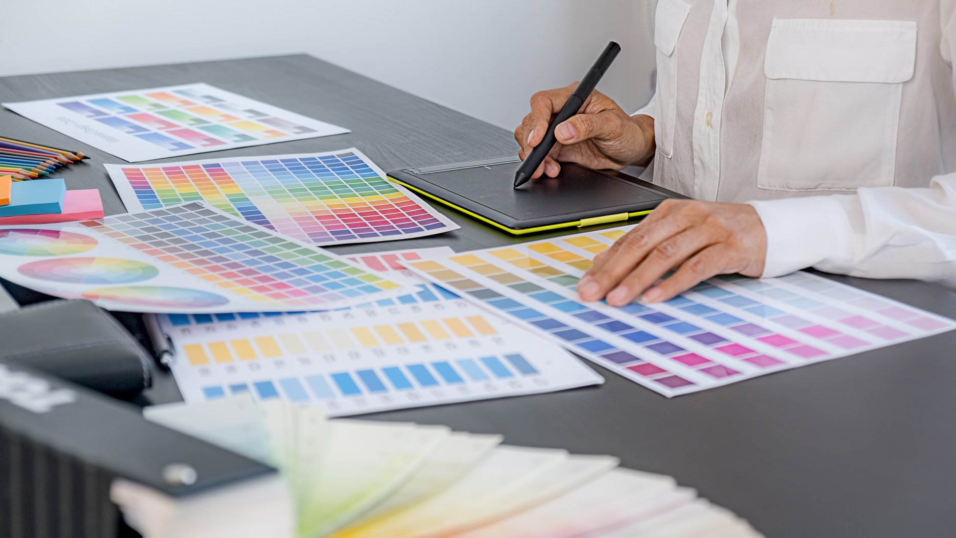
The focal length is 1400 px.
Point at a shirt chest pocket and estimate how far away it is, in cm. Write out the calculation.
Pixel: (834, 103)
Opposite edges: (803, 189), (862, 21)
Size in the image = √((862 − 803)² + (189 − 21)²) = 178 px
Real size ≈ 14.8 cm
Distance from the camera = focal length × real size / size in the image = 1400 × 14.8 / 178 = 116.4 cm
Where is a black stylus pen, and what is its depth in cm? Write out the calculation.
Pixel: (566, 114)
Opposite edges: (515, 186), (616, 43)
Size in the image = √((616 − 515)² + (186 − 43)²) = 175 px
Real size ≈ 14.6 cm
Distance from the camera = focal length × real size / size in the image = 1400 × 14.6 / 175 = 116.8 cm
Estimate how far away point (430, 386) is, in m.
0.753
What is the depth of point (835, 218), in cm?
94.8
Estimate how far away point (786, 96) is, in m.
1.191
